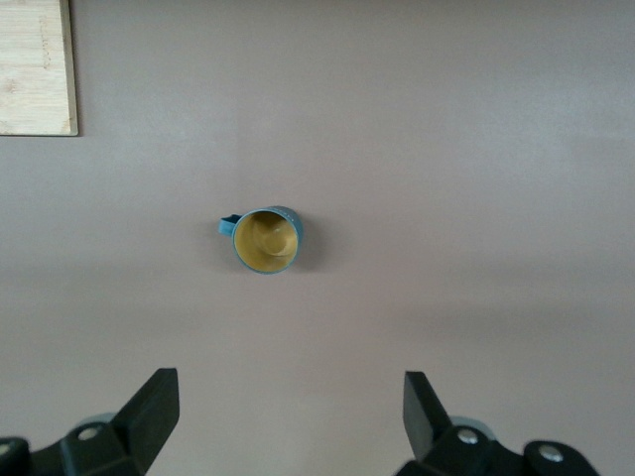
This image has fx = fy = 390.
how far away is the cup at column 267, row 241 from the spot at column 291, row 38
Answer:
28.3 centimeters.
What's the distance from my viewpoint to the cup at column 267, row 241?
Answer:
55.8 centimeters.
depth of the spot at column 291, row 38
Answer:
52.1 centimeters.
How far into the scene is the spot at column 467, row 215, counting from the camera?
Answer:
54.5 centimeters.
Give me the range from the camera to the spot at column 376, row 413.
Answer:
59.7 centimeters.
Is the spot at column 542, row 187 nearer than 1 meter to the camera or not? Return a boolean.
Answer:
True
